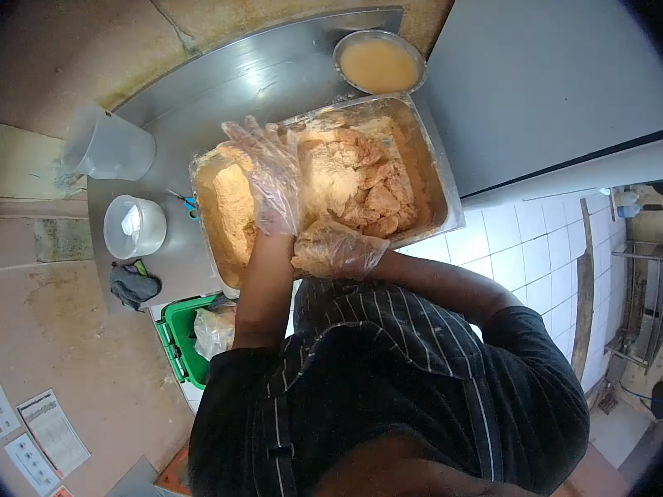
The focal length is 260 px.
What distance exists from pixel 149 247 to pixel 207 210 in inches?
7.58

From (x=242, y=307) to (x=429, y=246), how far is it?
133.2 centimetres

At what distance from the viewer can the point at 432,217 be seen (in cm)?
55.1

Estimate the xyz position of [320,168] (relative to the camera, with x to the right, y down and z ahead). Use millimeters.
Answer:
(-21, -159, 491)

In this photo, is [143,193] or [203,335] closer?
[143,193]

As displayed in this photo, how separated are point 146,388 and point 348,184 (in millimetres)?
1819

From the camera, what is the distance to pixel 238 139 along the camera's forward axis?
1.207 ft

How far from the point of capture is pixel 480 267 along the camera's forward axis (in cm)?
148.4

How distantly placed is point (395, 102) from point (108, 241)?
32.18 inches

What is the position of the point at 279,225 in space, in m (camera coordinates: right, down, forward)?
(-0.078, -0.035, 0.376)

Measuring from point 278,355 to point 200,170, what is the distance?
1.412 ft

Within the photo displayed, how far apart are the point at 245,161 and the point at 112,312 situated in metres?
1.59

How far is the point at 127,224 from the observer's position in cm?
55.2

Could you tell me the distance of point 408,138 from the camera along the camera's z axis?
1.797 feet

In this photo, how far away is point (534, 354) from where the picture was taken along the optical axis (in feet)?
0.62

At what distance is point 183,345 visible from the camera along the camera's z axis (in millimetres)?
900

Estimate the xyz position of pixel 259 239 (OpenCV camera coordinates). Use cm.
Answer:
(-11.2, -1.4, 38.5)

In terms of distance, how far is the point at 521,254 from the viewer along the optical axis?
145.9 centimetres

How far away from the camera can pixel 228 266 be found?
0.56m
